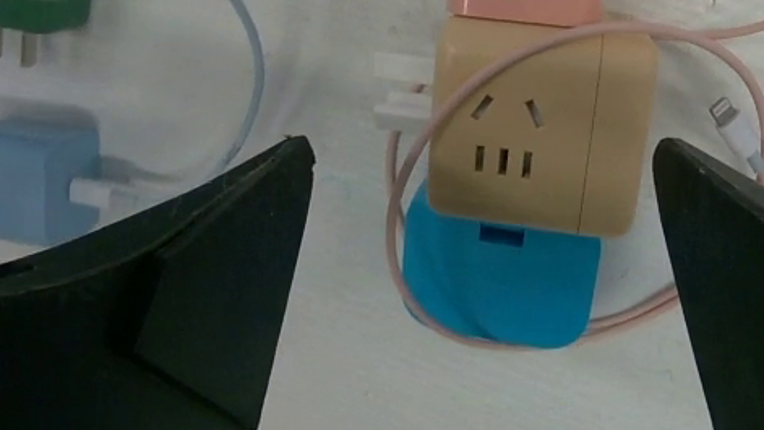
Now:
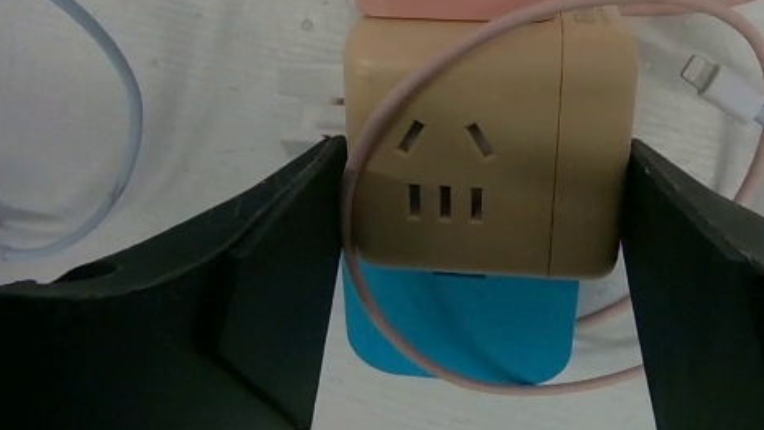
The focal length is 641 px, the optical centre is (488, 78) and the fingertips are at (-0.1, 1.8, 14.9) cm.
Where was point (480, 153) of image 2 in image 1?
[534, 124]
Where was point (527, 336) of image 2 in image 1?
[547, 300]
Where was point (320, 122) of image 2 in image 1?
[401, 102]
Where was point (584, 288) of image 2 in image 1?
[606, 252]
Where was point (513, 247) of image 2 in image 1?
[551, 204]
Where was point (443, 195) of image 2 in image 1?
[502, 156]
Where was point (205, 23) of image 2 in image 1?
[311, 24]
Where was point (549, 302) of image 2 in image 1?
[569, 266]
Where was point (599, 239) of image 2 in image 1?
[621, 203]
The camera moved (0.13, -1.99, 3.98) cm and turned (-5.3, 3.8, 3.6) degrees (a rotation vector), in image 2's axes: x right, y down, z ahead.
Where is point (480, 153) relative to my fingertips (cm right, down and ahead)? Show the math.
Match in image 1: (534, 124)
Lens distortion: small
Corrected for the turn = (534, 124) rotated by (5.3, -3.8, -3.6) degrees = (492, 63)
Disparity in y = 63 - 153 = -90 px
Pixels from centre = 63 - 78 = -15 px
Depth = (focal length * move down - pixels from centre * move ahead) / disparity = (641 * (-1.99) - (-15) * 3.98) / (-90) = (-1275.59 - (-59.7)) / (-90) = -1215.89 / (-90) = 13.5 cm
Right of the camera = (x - centre x) * depth / focal length = (480 - 488) * 13.5 / 641 = -0.2 cm
Down from the camera = (y - centre y) * depth / focal length = (153 - 78) * 13.5 / 641 = 1.6 cm
Offset = (right, down, depth) - fingertips = (-0.2, 1.6, 13.5) - (-0.1, 1.8, 14.9) = (-0.1, -0.2, -1.4) cm
Between the fingers? maybe
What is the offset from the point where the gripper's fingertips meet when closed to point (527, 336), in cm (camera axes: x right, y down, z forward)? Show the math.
Match in image 1: (547, 300)
Lens distortion: small
Corrected for the turn = (547, 300) rotated by (5.3, -3.8, -3.6) degrees = (515, 232)
Disparity in y = 232 - 336 = -104 px
Pixels from centre = 232 - 78 = 154 px
Depth = (focal length * move down - pixels from centre * move ahead) / disparity = (641 * (-1.99) - 154 * 3.98) / (-104) = (-1275.59 - 612.92) / (-104) = -1888.51 / (-104) = 18.2 cm
Right of the camera = (x - centre x) * depth / focal length = (527 - 488) * 18.2 / 641 = 1.1 cm
Down from the camera = (y - centre y) * depth / focal length = (336 - 78) * 18.2 / 641 = 7.3 cm
Offset = (right, down, depth) - fingertips = (1.1, 7.3, 18.2) - (-0.1, 1.8, 14.9) = (1.2, 5.5, 3.3) cm
Between the fingers? no
